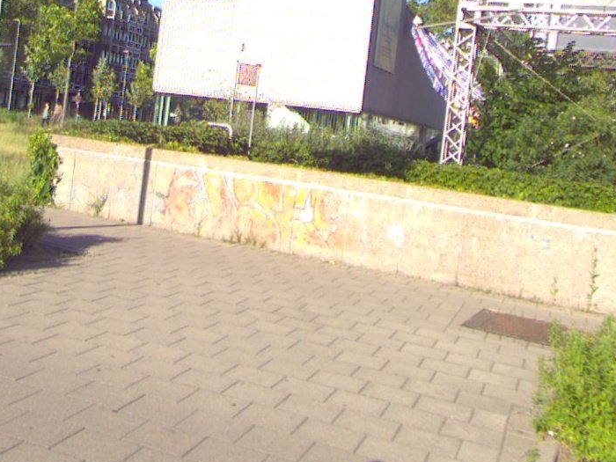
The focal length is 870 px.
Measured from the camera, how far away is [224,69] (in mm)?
36122

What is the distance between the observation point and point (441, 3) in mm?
73622

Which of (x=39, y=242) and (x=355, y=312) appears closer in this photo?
(x=355, y=312)

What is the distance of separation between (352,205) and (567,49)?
31.8 feet

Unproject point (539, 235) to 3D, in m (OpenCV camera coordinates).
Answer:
(2.21, 0.02, 9.00)

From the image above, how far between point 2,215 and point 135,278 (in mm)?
1244

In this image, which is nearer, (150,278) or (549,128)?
(150,278)

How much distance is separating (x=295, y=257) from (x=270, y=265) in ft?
2.77

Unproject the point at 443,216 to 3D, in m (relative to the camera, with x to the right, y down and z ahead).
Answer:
(1.35, -0.17, 9.29)

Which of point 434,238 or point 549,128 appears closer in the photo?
point 434,238

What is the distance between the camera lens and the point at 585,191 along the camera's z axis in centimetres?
1405

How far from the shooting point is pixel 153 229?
10.2 m

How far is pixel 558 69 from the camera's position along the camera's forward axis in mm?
17500

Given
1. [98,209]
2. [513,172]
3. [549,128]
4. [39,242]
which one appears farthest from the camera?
[513,172]

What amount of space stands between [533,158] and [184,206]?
25.0 ft

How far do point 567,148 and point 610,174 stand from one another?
0.79 metres

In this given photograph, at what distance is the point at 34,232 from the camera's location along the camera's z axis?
7.70m

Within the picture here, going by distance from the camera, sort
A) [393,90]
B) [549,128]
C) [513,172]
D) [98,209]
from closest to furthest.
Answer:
[98,209], [549,128], [513,172], [393,90]

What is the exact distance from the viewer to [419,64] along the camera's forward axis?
41.6 m

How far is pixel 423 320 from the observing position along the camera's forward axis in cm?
734

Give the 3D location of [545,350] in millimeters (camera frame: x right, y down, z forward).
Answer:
(1714, 829, 6933)

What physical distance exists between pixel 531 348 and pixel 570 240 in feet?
7.26

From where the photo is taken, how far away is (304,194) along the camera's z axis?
9.80 meters
